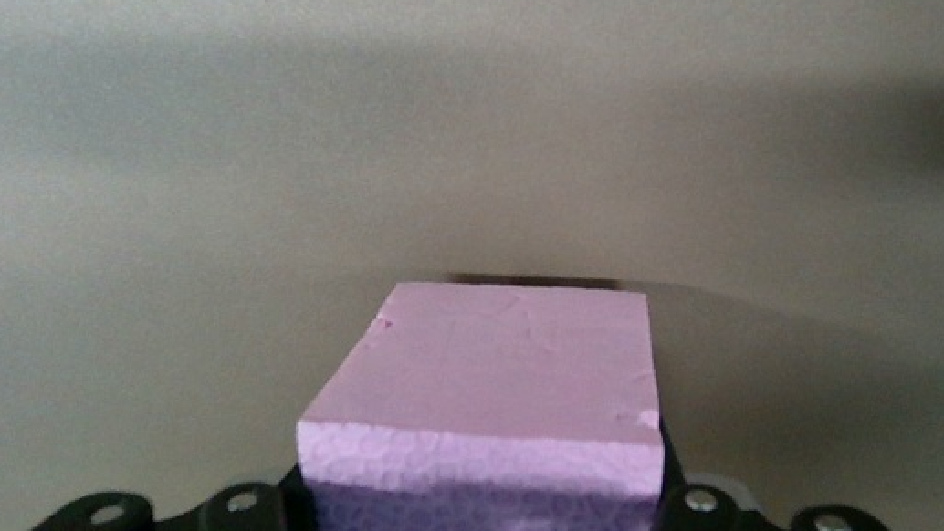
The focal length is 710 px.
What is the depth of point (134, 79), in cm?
17.7
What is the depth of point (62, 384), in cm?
20.3
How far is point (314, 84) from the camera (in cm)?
17.4
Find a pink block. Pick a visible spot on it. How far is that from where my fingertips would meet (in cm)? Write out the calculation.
Where the fingertips would meet: pixel (503, 455), depth ≈ 16.4 cm
Pink block: pixel (482, 449), depth ≈ 11.1 cm
Ahead = object depth - fingertip depth = 11.1 - 16.4 = -5.3 cm
Right of the fingertips ≈ 0.0 cm
Down from the fingertips ≈ -2.1 cm
Straight-line distance = √(ahead² + right² + down²) = √((-5.3)² + 0.0² + (-2.1)²) = 5.7 cm
